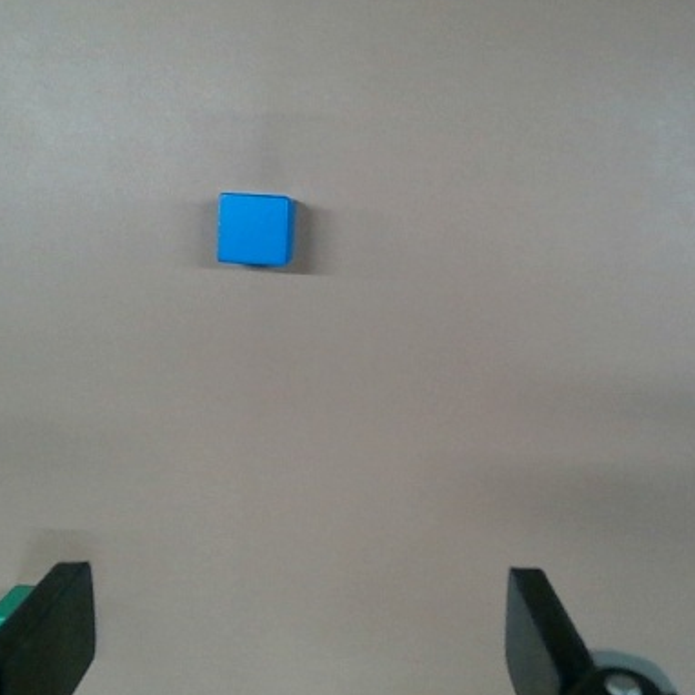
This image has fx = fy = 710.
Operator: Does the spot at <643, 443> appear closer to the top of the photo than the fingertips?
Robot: Yes.
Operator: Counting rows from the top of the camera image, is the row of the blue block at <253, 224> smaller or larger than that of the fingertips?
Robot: The row number is smaller for the blue block at <253, 224>.
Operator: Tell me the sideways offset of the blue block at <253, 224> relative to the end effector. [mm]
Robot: 56 millimeters left, approximately.
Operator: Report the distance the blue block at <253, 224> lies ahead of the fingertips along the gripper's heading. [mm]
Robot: I'd say 341 millimeters.
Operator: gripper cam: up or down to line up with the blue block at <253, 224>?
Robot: Up from the camera's view.
